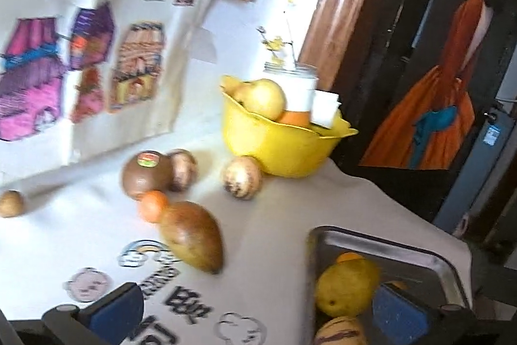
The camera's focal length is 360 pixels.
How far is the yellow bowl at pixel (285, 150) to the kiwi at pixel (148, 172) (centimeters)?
19.6

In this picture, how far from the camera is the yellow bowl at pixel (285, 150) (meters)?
0.486

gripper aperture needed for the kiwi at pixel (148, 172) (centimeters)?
6.0

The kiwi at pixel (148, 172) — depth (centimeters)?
37.1

